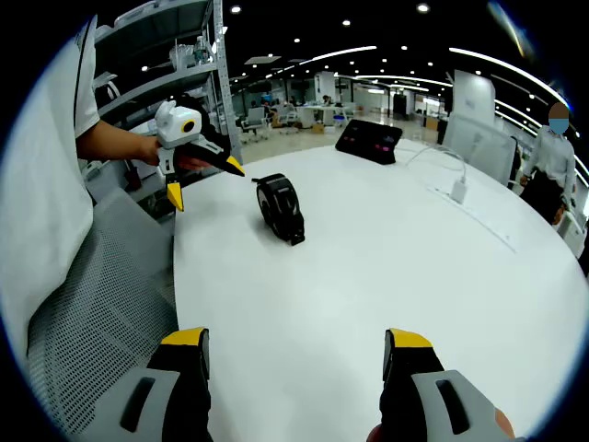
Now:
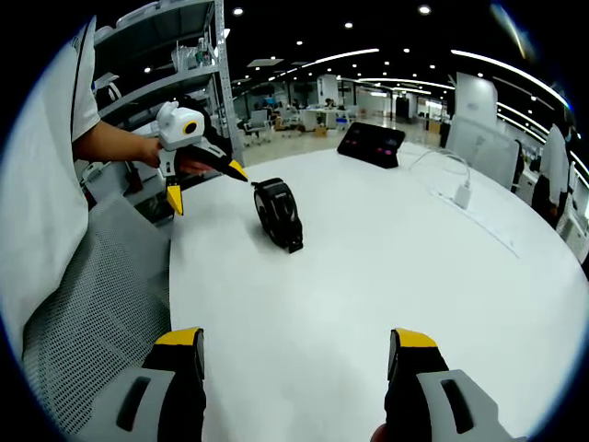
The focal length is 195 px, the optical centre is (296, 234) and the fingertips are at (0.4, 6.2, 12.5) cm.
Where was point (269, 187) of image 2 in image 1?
[271, 182]
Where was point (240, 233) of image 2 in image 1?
[242, 228]
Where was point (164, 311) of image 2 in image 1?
[168, 307]
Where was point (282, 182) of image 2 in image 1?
[284, 178]
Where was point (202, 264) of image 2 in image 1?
[203, 260]
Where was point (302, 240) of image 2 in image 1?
[303, 233]
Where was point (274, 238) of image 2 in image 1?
[277, 231]
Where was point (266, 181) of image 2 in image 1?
[268, 177]
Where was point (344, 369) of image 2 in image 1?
[342, 369]
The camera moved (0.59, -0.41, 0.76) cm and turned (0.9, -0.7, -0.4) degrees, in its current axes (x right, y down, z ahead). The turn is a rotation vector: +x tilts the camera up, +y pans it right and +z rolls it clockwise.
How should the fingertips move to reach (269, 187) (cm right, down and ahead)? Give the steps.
Same point in image 1: (271, 182)
Lens distortion: small
Without the rotation = (271, 182) rotated by (-0.9, 0.7, 0.4) degrees = (274, 185)
Shift in x = 274 − 269 = 5 px, too small to triangulate
Depth ≈ 26.6 cm
Right of the camera ≈ -3.8 cm
Down from the camera ≈ -6.6 cm
Offset = (right, down, depth) − fingertips = (-3.8, -6.6, 26.6) − (0.4, 6.2, 12.5) = (-4.2, -12.8, 14.1) cm
Is that point where the fingertips would close? no
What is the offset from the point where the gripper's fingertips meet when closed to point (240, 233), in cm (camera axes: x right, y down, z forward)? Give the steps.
Same point in image 1: (242, 228)
Lens distortion: small
Without the rotation = (242, 228) rotated by (-0.9, 0.7, 0.4) degrees = (245, 231)
Shift in x = 245 − 240 = 5 px, too small to triangulate
Depth ≈ 33.0 cm
Right of the camera ≈ -9.7 cm
Down from the camera ≈ -0.2 cm
Offset = (right, down, depth) − fingertips = (-9.7, -0.2, 33.0) − (0.4, 6.2, 12.5) = (-10.1, -6.4, 20.5) cm
Is that point where the fingertips would close? no
